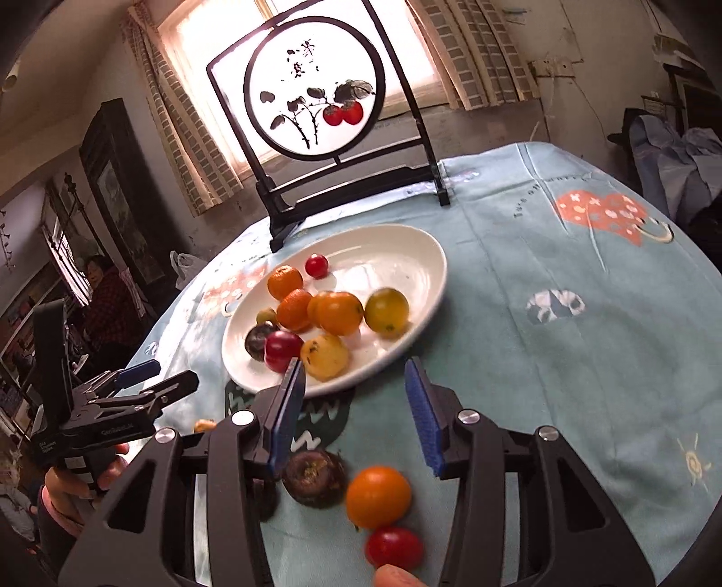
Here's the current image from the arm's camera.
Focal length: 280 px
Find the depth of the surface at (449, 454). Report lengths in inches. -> 2.5
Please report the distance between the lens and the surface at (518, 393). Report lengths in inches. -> 6.0
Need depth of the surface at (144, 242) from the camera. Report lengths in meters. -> 1.324
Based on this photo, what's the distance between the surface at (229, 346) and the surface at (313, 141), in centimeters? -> 41.0
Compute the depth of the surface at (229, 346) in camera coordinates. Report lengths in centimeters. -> 27.8
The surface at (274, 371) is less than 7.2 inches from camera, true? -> No.
